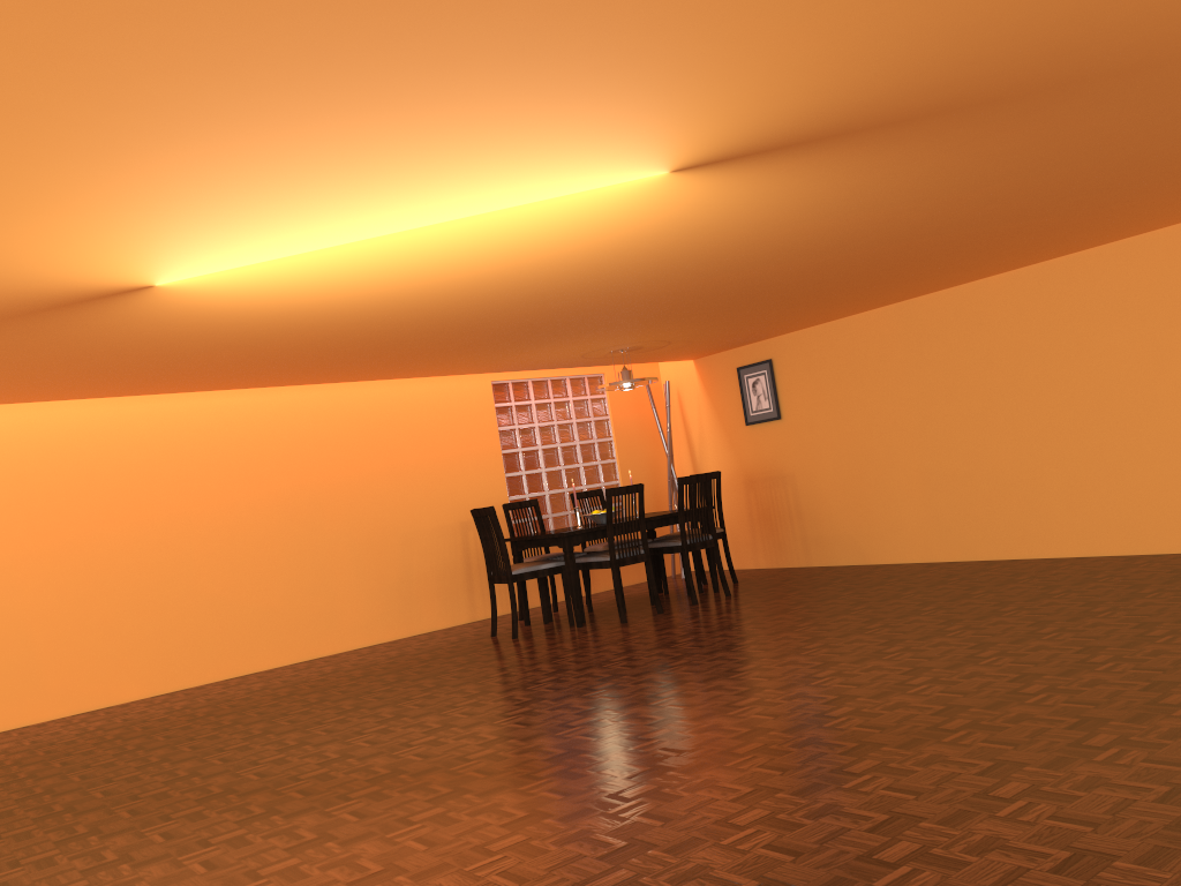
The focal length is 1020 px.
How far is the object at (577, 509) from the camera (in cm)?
652.4
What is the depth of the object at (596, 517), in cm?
674.1
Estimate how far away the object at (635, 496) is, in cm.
691.7
